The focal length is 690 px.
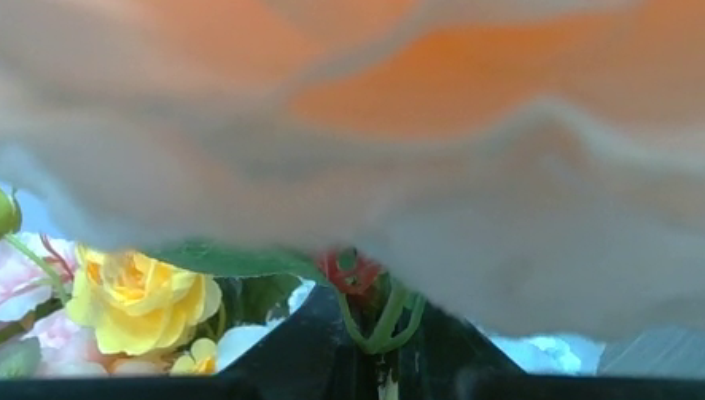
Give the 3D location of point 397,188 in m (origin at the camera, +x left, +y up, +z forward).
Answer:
(-0.004, 0.001, 0.063)

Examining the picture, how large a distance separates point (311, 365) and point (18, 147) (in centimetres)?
4.2

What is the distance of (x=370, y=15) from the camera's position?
0.061m

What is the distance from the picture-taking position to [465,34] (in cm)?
6.0

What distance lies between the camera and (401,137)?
62 mm

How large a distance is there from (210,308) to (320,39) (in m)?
0.206

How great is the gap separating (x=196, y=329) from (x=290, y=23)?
0.686 ft

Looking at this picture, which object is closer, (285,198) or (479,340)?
(285,198)

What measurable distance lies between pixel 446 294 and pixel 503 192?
13 mm

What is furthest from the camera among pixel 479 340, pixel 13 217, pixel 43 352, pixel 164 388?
pixel 13 217

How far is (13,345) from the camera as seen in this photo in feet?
0.913

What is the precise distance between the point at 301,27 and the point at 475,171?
0.020 metres

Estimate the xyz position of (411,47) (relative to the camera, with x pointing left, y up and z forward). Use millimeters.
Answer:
(-5, 14, 61)

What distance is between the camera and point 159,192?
0.218 feet

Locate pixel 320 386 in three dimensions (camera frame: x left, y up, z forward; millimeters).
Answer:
(3, -21, 77)

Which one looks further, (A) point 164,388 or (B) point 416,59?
(B) point 416,59

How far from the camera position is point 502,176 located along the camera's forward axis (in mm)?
62

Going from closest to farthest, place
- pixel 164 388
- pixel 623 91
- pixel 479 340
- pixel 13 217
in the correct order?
pixel 164 388, pixel 623 91, pixel 479 340, pixel 13 217

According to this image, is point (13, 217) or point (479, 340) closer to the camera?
point (479, 340)

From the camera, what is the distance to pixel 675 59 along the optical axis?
0.059 m

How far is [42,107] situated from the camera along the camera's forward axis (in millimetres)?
65

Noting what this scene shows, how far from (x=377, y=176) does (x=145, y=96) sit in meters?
0.022

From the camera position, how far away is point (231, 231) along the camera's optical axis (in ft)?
0.223
